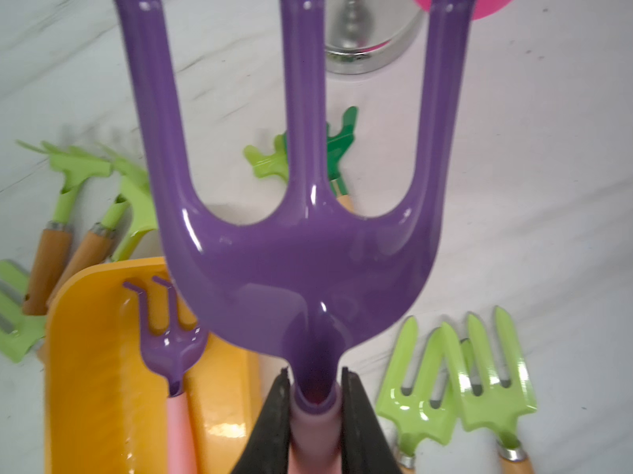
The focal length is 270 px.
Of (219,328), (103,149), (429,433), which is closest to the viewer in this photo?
(219,328)

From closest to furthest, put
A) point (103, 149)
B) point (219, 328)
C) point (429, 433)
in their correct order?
point (219, 328)
point (429, 433)
point (103, 149)

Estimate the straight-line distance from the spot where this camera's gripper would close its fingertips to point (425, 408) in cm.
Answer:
19.9

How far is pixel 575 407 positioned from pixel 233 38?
0.478m

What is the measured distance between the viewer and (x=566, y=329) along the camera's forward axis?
240 millimetres

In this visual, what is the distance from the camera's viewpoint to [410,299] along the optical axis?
11.2cm

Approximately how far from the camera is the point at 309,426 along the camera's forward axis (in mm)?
77

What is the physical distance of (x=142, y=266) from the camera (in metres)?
0.219

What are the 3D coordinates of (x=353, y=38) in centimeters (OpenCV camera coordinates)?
(3.7, -18.7, 26.7)

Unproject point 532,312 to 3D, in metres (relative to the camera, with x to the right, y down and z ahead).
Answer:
(0.200, 0.065, 0.244)

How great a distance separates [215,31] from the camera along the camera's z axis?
297 millimetres

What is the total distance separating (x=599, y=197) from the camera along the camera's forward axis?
9.78 inches

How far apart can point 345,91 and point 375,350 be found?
0.807 ft

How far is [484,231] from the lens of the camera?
0.253m

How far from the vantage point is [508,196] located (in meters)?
0.255

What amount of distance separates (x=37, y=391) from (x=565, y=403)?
0.511 m

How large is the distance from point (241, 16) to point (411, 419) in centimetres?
42.3

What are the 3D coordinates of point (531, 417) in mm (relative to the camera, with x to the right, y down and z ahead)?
(194, 152, 237)

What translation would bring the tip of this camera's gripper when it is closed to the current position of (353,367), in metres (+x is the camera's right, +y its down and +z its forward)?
(0.033, 0.065, 0.158)

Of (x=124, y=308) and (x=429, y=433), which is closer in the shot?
(x=429, y=433)

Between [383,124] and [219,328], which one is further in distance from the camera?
[383,124]

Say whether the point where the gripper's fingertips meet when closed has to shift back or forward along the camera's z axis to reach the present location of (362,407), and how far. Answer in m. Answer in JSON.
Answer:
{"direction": "back", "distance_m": 0.020}

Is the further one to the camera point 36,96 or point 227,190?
point 36,96

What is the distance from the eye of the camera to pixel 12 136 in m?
0.306

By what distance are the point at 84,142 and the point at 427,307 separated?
40.0 centimetres

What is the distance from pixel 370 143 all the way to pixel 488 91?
0.129m

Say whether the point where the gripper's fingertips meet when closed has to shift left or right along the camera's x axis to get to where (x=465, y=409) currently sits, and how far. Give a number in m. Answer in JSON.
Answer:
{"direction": "right", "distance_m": 0.129}
